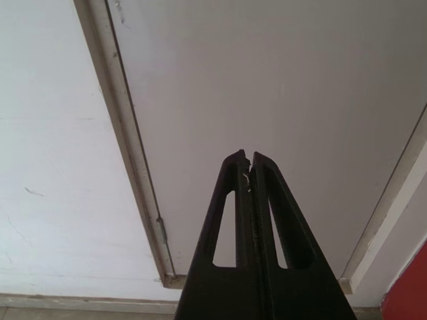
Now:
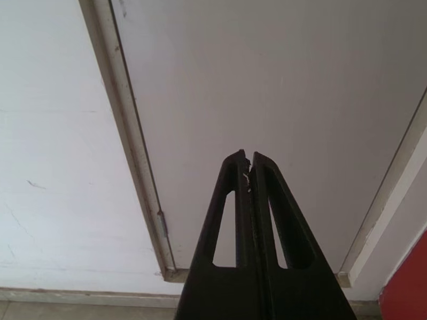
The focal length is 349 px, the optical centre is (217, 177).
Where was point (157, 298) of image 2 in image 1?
[157, 305]
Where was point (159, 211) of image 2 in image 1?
[158, 218]
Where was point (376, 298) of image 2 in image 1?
[378, 305]
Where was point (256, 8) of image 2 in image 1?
[257, 15]
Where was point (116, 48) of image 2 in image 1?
[114, 54]
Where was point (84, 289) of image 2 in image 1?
[82, 295]
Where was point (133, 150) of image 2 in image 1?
[132, 157]
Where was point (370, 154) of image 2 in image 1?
[372, 161]
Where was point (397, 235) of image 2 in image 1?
[400, 243]
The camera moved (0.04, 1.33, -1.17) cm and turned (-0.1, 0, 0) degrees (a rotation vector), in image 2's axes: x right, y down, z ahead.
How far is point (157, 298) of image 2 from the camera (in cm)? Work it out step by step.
Match in image 1: (157, 305)
Lens distortion: small
With the camera's turn undone = (157, 305) rotated by (0.1, 0, 0) degrees = (157, 304)
Disparity in y = 304 - 298 = 6 px, too small to triangulate
Depth: about 114.7 cm
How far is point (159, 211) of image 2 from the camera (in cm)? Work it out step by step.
Match in image 1: (158, 218)
Lens distortion: small
With the camera's turn undone = (158, 218) rotated by (0.1, 0, 0) degrees = (158, 217)
Disparity in y = 217 - 211 = 6 px, too small to triangulate
Depth: about 86.3 cm
